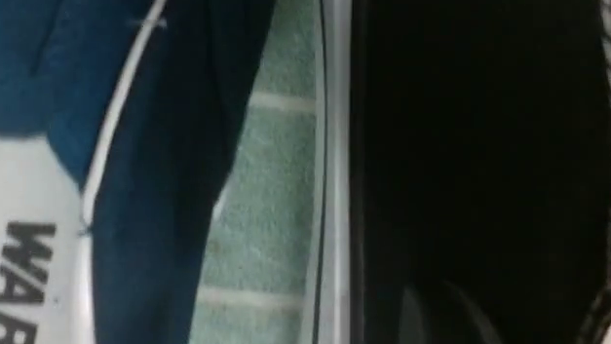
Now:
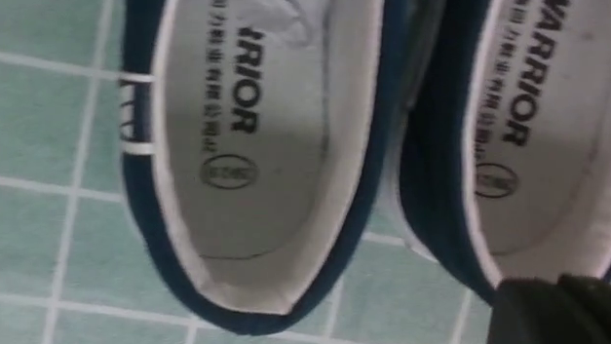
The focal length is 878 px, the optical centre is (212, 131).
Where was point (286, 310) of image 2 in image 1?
out of view
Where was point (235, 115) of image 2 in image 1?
out of view
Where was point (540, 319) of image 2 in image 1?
on the gripper
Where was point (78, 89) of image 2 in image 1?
out of view
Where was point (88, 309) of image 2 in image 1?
out of view
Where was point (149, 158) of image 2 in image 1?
out of view
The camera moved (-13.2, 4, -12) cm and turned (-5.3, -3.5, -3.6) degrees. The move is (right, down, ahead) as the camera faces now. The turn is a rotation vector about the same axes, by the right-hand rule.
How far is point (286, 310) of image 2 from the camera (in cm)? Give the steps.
In image 1: out of view, so can't triangulate
Depth by eye ≈ 22.0 cm
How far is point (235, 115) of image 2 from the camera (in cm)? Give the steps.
In image 1: out of view, so can't triangulate
Depth by eye ≈ 26.7 cm
